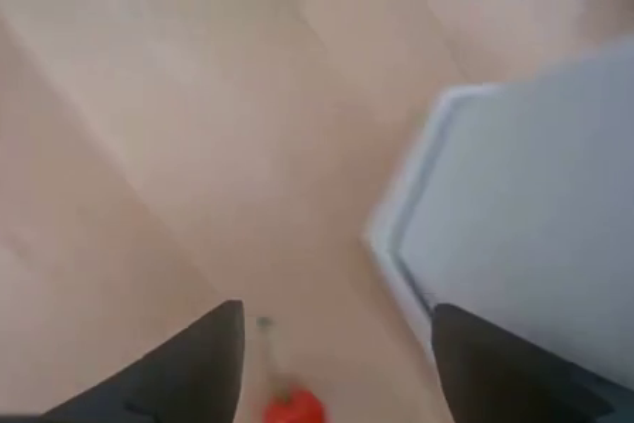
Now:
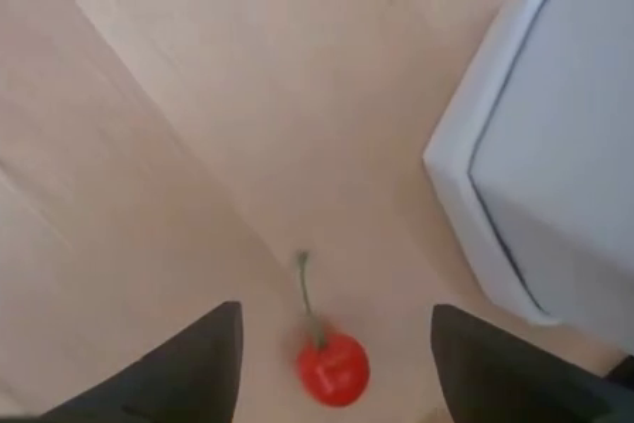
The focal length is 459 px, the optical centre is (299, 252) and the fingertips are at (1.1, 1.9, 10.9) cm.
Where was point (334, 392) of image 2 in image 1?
out of view
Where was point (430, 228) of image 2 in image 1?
[377, 294]
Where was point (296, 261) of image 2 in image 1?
[260, 325]
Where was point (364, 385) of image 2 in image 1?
out of view
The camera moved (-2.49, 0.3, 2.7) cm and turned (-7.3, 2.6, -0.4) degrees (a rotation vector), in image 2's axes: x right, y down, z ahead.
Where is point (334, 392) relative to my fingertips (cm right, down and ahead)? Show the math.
Match in image 1: out of view, so can't triangulate
Estimated depth ≈ 15.7 cm
Right of the camera = (x - centre x) * depth / focal length = (334 - 299) * 15.7 / 459 = 1.2 cm
Down from the camera = (y - centre y) * depth / focal length = (392 - 252) * 15.7 / 459 = 4.8 cm
From the fingertips = (right, down, depth) - fingertips = (1.2, 4.8, 15.7) - (1.1, 1.9, 10.9) = (0.1, 2.9, 4.8) cm
Would the fingertips close on that exact spot? no
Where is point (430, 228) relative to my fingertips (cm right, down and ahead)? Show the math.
Match in image 1: (377, 294)
Lens distortion: small
Without the rotation = (377, 294) rotated by (7.3, -2.6, 0.4) degrees = (355, 236)
Parallax in x = 355 - 430 = -75 px
Pixels from centre = 355 - 299 = 56 px
Depth = (focal length * move right - pixels from centre * move ahead) / parallax = (459 * (-2.49) - 56 * 2.7) / (-75) = (-1142.91 - 151.2) / (-75) = -1294.11 / (-75) = 17.3 cm
Right of the camera = (x - centre x) * depth / focal length = (430 - 299) * 17.3 / 459 = 4.9 cm
Down from the camera = (y - centre y) * depth / focal length = (228 - 252) * 17.3 / 459 = -0.9 cm
From the fingertips = (right, down, depth) - fingertips = (4.9, -0.9, 17.3) - (1.1, 1.9, 10.9) = (3.8, -2.8, 6.4) cm
Would the fingertips close on that exact spot? no
